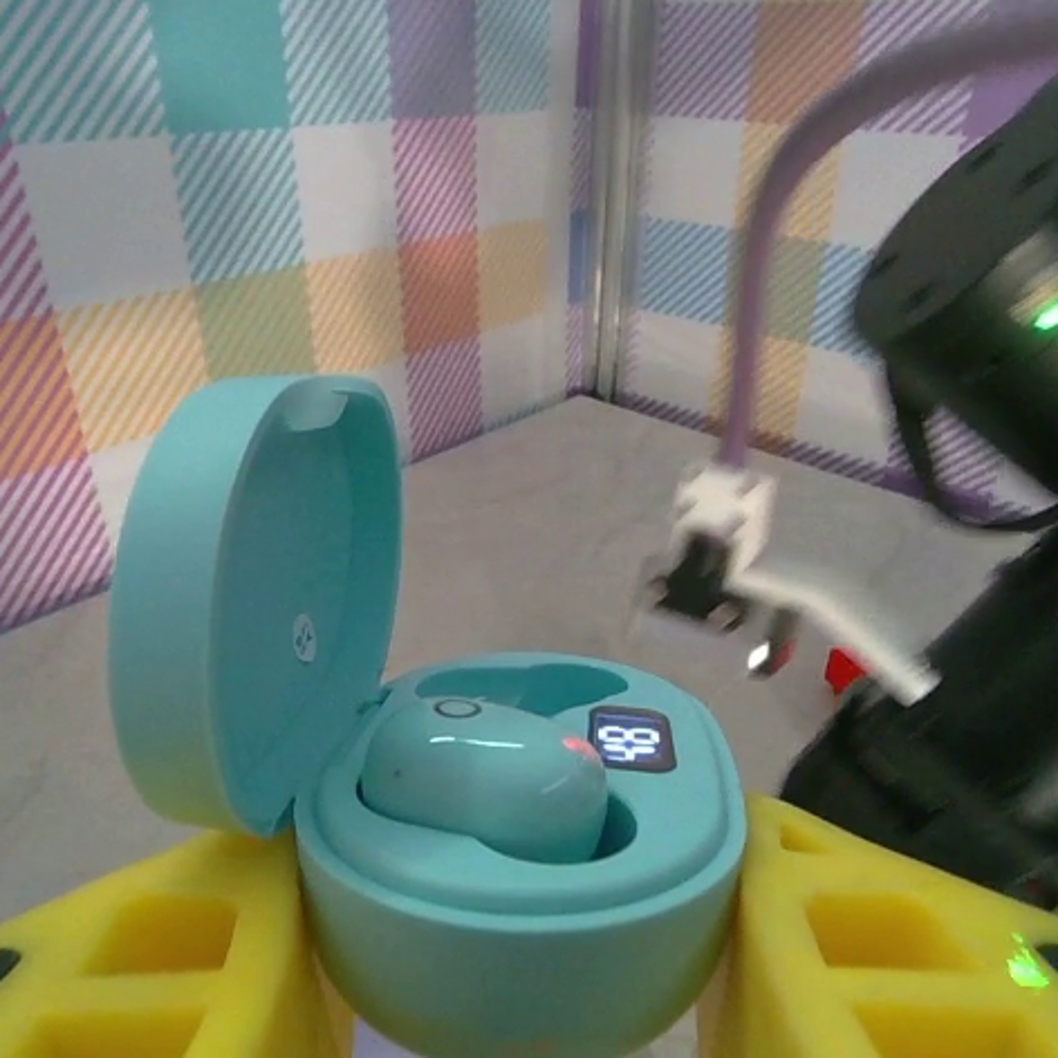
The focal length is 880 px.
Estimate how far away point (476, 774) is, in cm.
6.9
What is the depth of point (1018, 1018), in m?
0.053
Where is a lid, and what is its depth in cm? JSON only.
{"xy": [249, 599], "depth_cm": 7.6}
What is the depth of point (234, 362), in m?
0.593
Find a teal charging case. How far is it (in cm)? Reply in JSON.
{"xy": [518, 882], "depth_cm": 6.1}
